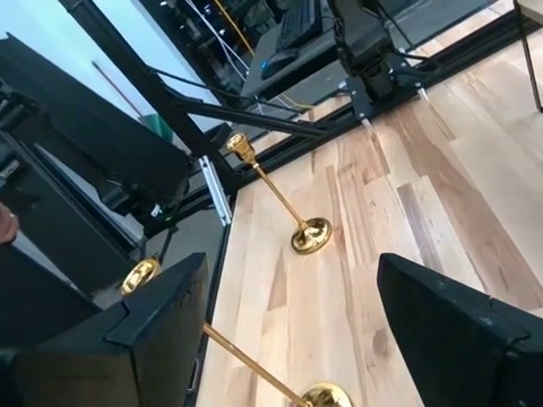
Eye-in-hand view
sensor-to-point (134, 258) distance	2.978 meters.
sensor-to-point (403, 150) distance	0.572 meters.
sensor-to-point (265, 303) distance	0.512 meters.
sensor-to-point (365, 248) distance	0.477 meters.
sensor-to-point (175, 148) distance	3.731 meters.
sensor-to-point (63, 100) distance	2.787 meters.
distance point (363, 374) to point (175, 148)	3.611 meters.
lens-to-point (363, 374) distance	0.361 meters.
